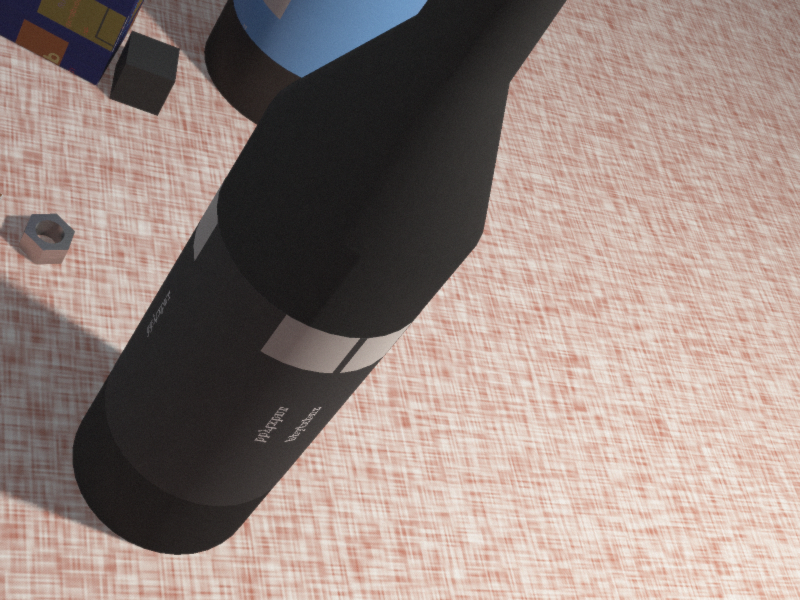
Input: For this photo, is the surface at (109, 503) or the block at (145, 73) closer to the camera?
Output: surface at (109, 503)
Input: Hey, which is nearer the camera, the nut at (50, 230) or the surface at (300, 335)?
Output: surface at (300, 335)
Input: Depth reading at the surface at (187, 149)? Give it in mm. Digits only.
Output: 639
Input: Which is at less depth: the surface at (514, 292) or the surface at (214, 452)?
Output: surface at (214, 452)
